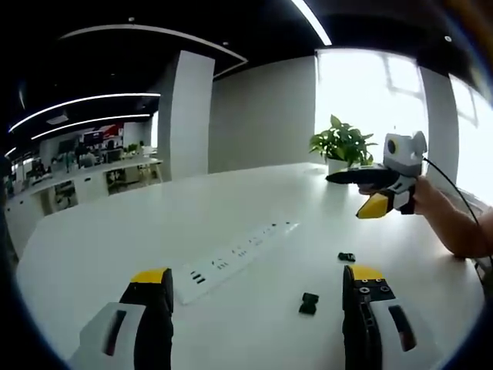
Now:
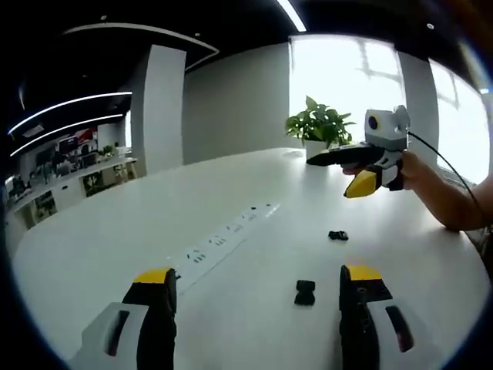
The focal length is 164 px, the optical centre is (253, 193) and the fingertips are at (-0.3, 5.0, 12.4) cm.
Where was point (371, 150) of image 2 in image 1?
[387, 173]
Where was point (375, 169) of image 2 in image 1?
[388, 193]
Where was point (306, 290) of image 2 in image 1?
[310, 302]
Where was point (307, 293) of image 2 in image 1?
[311, 304]
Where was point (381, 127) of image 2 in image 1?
[399, 152]
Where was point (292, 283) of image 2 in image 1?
[298, 295]
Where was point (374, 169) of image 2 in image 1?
[387, 193]
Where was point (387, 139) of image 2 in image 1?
[403, 164]
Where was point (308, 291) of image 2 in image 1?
[311, 303]
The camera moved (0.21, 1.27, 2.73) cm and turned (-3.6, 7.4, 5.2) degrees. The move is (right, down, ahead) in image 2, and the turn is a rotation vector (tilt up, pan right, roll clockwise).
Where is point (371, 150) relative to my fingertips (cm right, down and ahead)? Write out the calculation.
In image 1: (387, 173)
Lens distortion: too large to triangulate
Depth by eye ≈ 21.5 cm
Right of the camera ≈ 19.7 cm
Down from the camera ≈ -7.2 cm
From the fingertips = (right, down, depth) − fingertips = (19.7, -7.2, 21.5) − (-0.3, 5.0, 12.4) = (20.0, -12.2, 9.1) cm
Between the fingers? no
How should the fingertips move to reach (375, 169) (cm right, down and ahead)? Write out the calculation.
In image 1: (388, 193)
Lens distortion: too large to triangulate
Depth by eye ≈ 16.4 cm
Right of the camera ≈ 15.4 cm
Down from the camera ≈ -3.0 cm
From the fingertips = (right, down, depth) − fingertips = (15.4, -3.0, 16.4) − (-0.3, 5.0, 12.4) = (15.7, -8.0, 4.0) cm
Between the fingers? no
